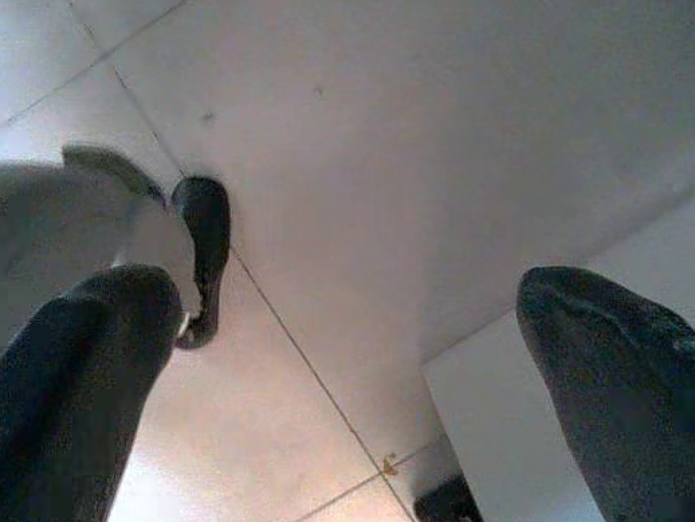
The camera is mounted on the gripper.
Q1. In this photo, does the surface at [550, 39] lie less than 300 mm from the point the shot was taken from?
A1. nope

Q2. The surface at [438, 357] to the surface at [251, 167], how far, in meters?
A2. Around 0.302 m.

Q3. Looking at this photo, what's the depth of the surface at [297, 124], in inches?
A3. I'd estimate 23.0 in.

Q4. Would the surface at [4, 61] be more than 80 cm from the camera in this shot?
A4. nope

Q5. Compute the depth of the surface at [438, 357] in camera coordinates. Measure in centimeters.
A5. I'd estimate 63.3 cm.

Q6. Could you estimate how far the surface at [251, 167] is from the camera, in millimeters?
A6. I'd say 595 mm.

